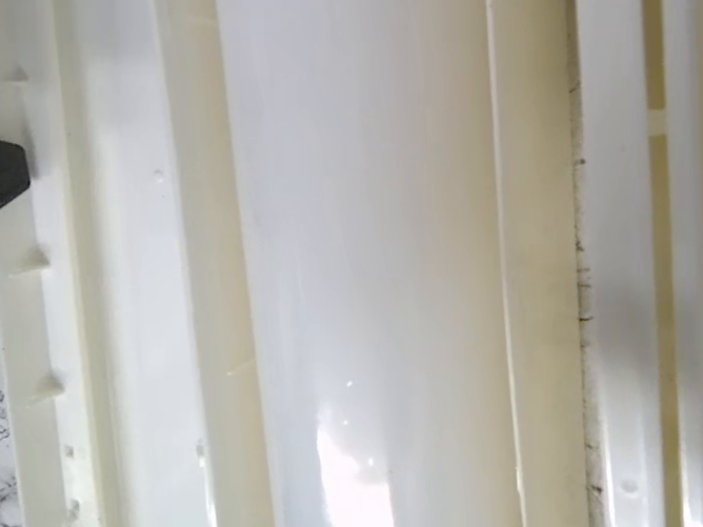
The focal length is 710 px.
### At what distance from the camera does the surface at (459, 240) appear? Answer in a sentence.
It's roughly 13.8 centimetres from the lens.

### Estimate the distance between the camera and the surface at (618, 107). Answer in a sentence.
The surface at (618, 107) sits about 11.6 centimetres away.

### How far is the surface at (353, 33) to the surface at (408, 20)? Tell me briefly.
Around 1.1 centimetres, point to point.

